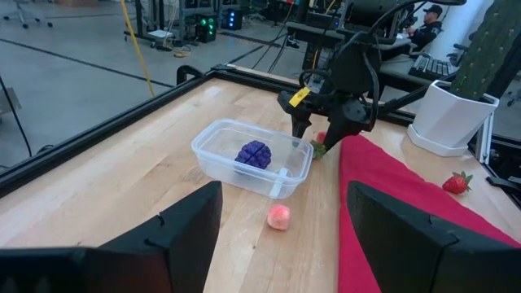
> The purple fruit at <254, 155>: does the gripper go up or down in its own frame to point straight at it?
down
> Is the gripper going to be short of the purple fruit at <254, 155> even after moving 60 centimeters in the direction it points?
no
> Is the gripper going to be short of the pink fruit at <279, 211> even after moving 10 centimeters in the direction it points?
yes
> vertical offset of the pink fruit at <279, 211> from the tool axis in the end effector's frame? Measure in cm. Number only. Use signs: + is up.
-12.9
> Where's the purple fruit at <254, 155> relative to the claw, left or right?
left
